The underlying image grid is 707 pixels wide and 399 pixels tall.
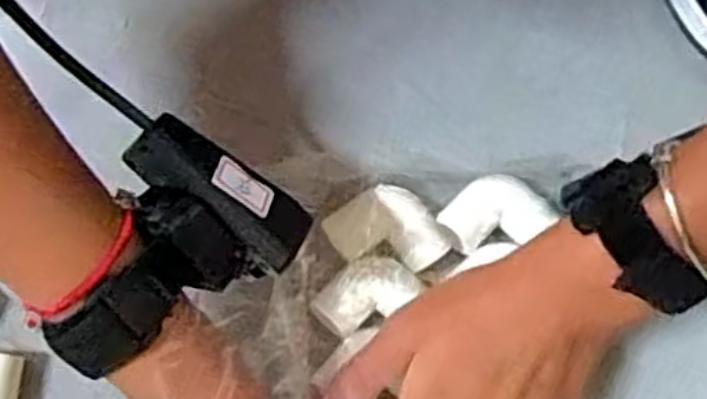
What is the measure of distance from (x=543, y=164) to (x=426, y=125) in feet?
0.201

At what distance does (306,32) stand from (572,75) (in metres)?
0.139

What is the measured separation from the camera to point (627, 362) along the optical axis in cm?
42.1

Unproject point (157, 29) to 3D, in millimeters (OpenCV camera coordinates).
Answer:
(-103, -87, 461)

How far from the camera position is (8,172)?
28.6 cm

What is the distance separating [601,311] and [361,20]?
0.658 ft

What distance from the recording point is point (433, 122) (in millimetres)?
451

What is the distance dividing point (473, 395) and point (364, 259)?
8.7 centimetres

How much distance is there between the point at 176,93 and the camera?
1.484 feet

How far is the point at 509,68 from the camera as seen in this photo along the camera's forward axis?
0.471 m

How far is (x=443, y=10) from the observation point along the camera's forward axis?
0.480 meters

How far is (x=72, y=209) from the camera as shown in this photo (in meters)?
0.295

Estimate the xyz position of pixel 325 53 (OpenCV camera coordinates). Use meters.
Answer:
(-0.015, -0.074, 0.460)

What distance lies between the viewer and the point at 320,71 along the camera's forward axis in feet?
1.491

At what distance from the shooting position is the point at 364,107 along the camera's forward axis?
0.448m

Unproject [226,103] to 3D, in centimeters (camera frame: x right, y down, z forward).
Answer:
(-6.6, -4.9, 45.5)
